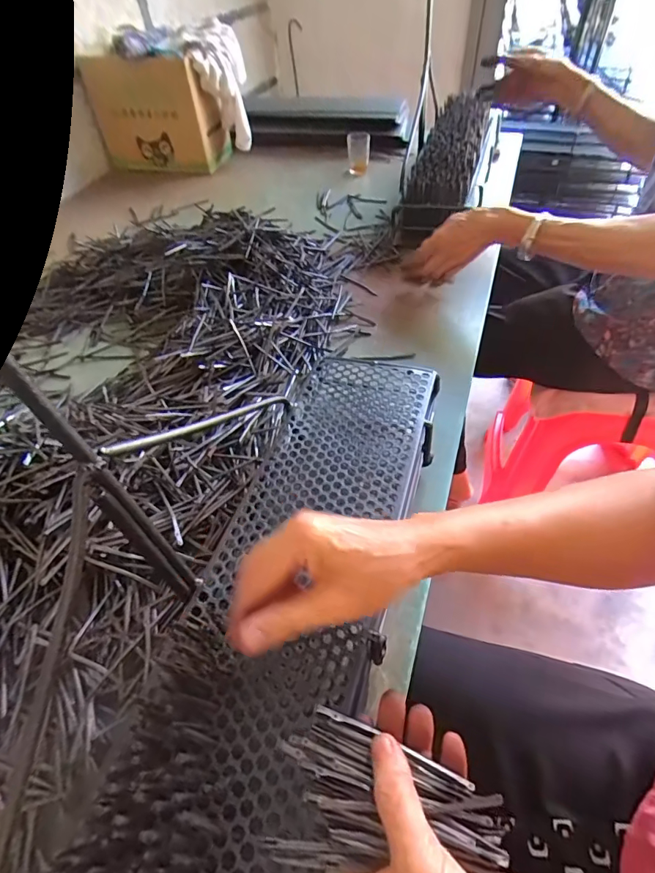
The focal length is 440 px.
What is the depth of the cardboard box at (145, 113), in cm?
115.2
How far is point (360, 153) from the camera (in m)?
1.050
